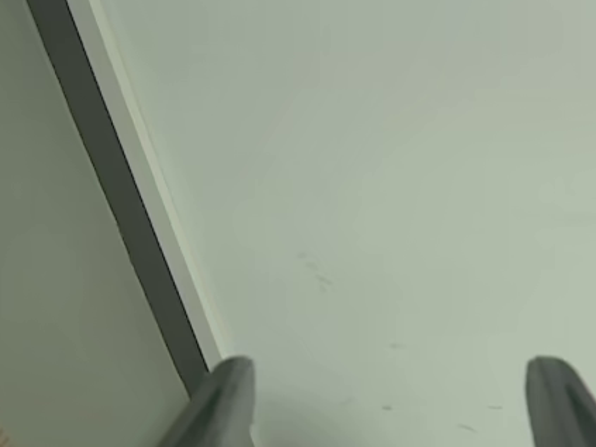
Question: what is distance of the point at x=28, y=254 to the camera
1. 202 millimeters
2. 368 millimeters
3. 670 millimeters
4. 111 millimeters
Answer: 3.

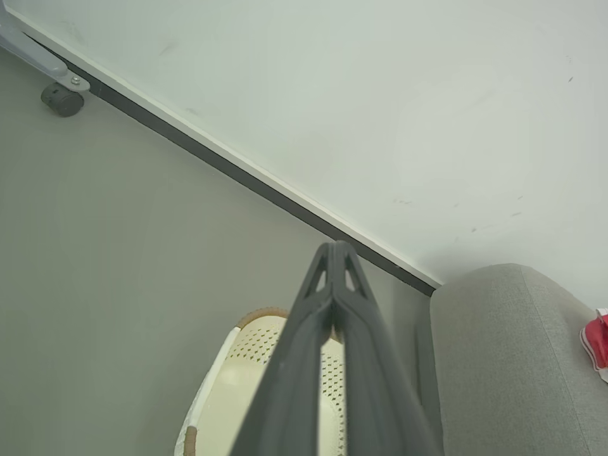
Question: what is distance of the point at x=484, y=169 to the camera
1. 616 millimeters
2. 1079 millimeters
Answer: 1.

